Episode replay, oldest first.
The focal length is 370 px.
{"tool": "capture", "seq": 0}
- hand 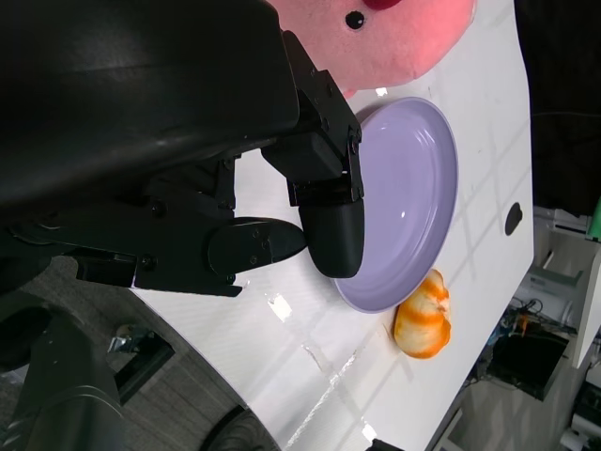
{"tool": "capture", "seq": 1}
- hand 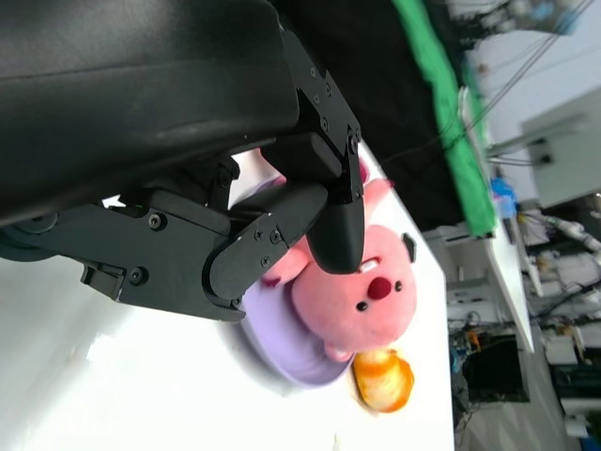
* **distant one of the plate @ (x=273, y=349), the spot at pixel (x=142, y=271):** the plate @ (x=273, y=349)
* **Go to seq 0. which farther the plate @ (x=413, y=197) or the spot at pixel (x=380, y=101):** the plate @ (x=413, y=197)
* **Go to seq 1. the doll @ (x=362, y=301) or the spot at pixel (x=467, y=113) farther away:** the spot at pixel (x=467, y=113)
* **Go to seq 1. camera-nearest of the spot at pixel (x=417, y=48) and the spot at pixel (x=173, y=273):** the spot at pixel (x=173, y=273)
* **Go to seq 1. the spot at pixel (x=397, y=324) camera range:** 337 mm
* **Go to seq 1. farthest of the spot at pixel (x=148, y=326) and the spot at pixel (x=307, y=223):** the spot at pixel (x=148, y=326)
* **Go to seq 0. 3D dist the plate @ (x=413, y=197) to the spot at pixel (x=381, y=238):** 58 mm
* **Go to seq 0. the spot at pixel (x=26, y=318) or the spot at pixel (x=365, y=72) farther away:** the spot at pixel (x=26, y=318)
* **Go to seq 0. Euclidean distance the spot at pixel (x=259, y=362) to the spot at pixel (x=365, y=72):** 235 mm
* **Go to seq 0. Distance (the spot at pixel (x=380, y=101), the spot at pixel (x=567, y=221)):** 892 mm
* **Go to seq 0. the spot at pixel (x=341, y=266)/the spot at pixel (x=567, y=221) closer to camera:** the spot at pixel (x=341, y=266)
